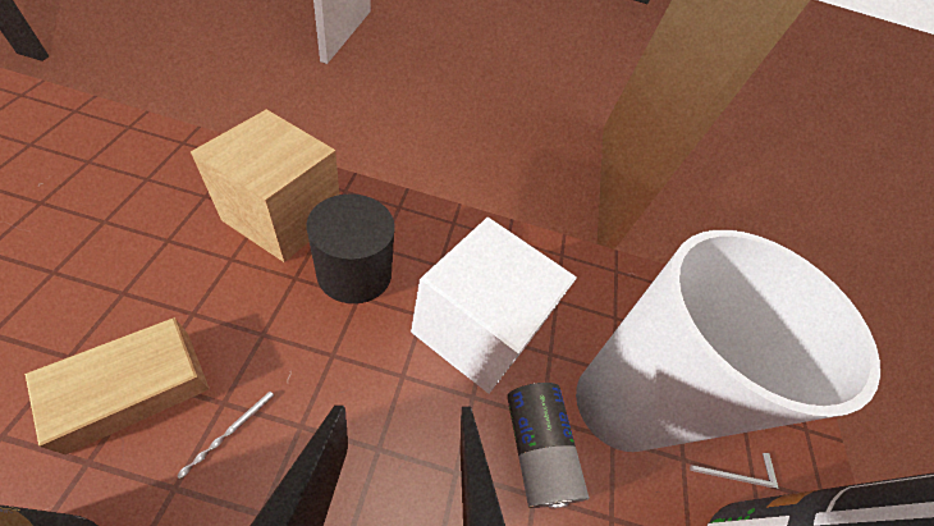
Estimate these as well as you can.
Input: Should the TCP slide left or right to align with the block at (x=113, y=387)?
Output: left
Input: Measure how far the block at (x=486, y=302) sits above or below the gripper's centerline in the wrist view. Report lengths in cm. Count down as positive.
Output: -0.4
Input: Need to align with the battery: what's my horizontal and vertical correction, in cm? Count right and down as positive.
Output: [5.3, 5.4]
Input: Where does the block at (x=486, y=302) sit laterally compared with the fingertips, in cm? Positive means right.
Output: 2.8
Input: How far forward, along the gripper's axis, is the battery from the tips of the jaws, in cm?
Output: 6.0
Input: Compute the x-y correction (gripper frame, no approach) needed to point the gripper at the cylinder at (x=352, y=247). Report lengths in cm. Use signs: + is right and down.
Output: [-3.5, -2.3]
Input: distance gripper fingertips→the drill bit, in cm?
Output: 12.0
